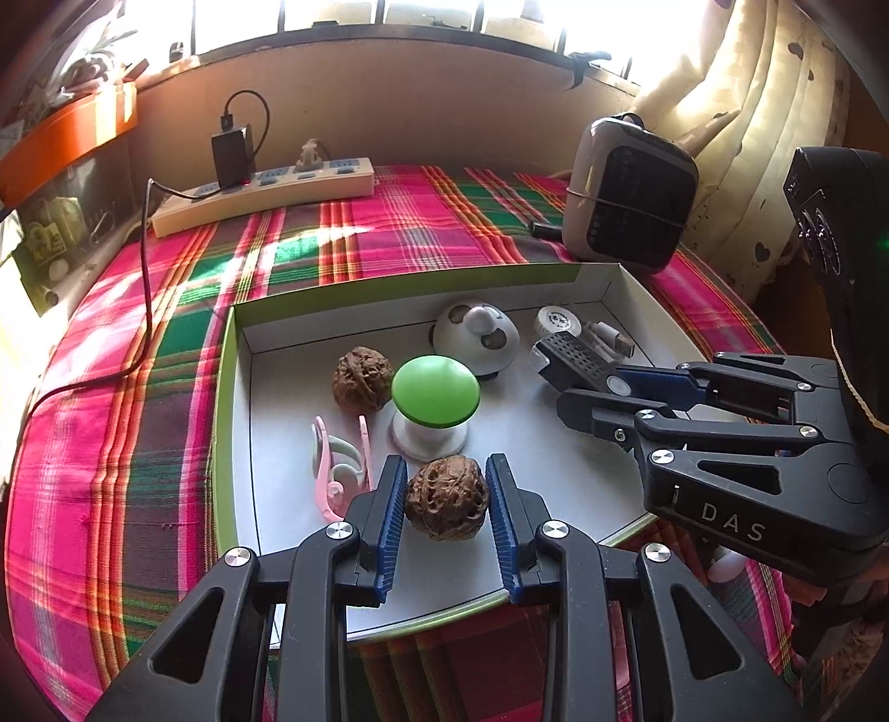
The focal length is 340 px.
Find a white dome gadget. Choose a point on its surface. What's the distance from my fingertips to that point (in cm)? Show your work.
Where the fingertips would meet: pixel (444, 466), depth ≈ 13.1 cm
White dome gadget: pixel (477, 338), depth ≈ 16.4 cm
Ahead = object depth − fingertip depth = 16.4 − 13.1 = 3.3 cm
Right of the fingertips ≈ 1.6 cm
Down from the fingertips ≈ -5.4 cm
Total distance = √(ahead² + right² + down²) = √(3.3² + 1.6² + (-5.4)²) = 6.5 cm
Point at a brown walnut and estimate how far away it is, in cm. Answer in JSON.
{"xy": [446, 496], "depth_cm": 10.0}
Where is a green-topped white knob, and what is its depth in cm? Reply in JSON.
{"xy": [435, 403], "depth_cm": 12.3}
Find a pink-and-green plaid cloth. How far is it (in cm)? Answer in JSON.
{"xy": [360, 234], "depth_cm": 25.7}
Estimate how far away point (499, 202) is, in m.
0.34
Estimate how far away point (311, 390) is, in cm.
15.5
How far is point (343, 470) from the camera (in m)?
0.12
